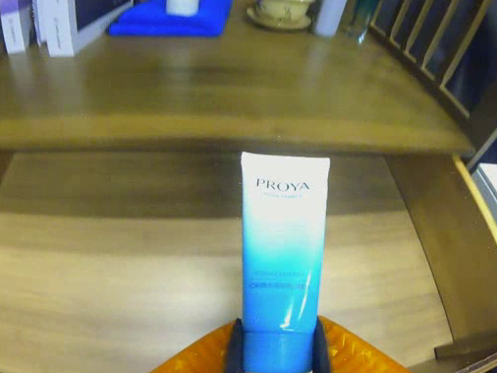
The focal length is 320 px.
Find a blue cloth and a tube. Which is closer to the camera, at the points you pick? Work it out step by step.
Blue cloth: at (170, 19), depth ≈ 31.4 cm
Tube: at (283, 254), depth ≈ 12.5 cm
Comparison: 12.5 < 31.4
Closer: tube
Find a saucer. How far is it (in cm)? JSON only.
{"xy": [280, 25], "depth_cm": 36.1}
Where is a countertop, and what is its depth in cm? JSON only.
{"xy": [200, 97], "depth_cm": 25.1}
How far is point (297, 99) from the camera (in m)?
0.274
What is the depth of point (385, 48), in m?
0.422
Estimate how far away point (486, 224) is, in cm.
24.6
